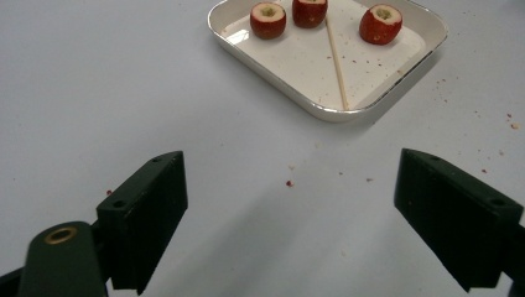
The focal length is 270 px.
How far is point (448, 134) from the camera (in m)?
0.18
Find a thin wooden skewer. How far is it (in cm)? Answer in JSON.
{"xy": [328, 27], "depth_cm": 22.9}
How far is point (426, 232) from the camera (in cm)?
8.3
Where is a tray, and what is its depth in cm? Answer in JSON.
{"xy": [292, 61], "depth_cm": 20.6}
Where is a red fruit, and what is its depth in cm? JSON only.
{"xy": [381, 21], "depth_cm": 20.3}
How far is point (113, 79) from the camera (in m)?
0.20
